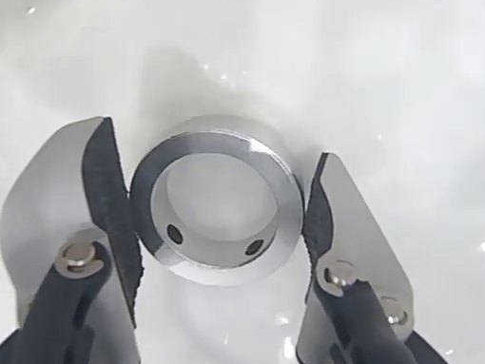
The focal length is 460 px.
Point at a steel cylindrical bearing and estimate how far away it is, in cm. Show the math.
Location: (186, 250)
Endpoints: (185, 124), (247, 281)
Size in pixels = √((247 − 185)² + (281 − 124)²) = 169 px
True size ≈ 5.1 cm
Depth = focal length × true size ÷ size in pixels = 460 × 5.1 ÷ 169 = 13.9 cm
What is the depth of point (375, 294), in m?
0.087
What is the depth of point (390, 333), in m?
0.078
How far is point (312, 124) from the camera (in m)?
0.132
